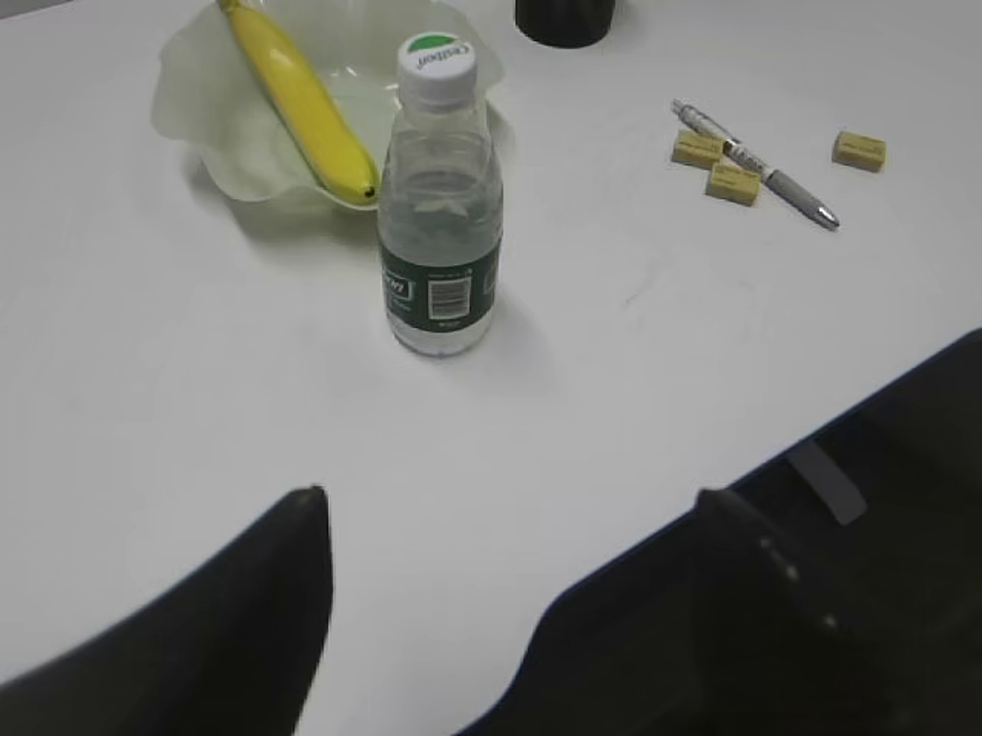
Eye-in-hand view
**Question:** Hey, how wide's the bottle?
1) 7.7 centimetres
2) 11.0 centimetres
3) 3.8 centimetres
4) 5.4 centimetres
**Answer:** 4

**Question:** i need the depth for the bottle
1) 66.2 centimetres
2) 32.6 centimetres
**Answer:** 2

